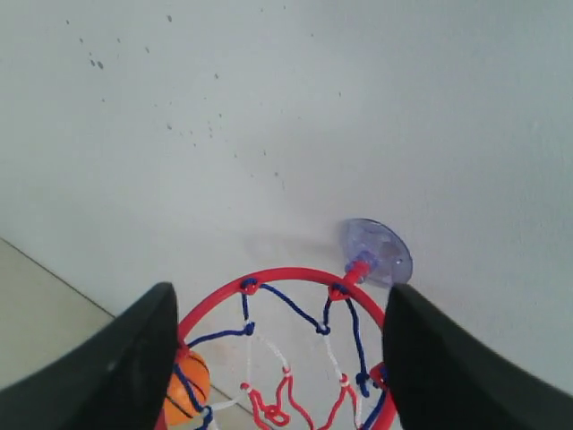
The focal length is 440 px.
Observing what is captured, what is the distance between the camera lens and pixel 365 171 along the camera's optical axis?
213mm

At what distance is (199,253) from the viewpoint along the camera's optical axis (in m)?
0.35

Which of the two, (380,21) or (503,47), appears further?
(380,21)

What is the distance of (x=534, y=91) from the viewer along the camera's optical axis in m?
0.15

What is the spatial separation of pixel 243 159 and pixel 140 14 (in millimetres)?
107

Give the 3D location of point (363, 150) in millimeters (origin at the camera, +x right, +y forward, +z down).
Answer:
(37, 208, -22)

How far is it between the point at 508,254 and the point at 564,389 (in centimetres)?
6.9

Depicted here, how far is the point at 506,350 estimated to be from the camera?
0.689ft

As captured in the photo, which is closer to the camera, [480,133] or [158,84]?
[480,133]

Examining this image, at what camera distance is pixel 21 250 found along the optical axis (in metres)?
0.71

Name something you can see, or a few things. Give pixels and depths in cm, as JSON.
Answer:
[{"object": "suction cup", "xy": [376, 252], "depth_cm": 22.7}]

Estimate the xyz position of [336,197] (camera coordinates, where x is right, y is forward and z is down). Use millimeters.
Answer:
(27, 232, 0)

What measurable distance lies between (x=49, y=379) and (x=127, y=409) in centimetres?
1.6

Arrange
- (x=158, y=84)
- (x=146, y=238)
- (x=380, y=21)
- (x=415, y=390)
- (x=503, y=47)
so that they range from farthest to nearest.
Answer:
(x=146, y=238), (x=158, y=84), (x=380, y=21), (x=503, y=47), (x=415, y=390)

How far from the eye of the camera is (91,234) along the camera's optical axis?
1.588 ft

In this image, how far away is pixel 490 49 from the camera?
0.514 ft

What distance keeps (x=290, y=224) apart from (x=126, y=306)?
1.105 feet

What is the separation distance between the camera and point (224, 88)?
0.25 m
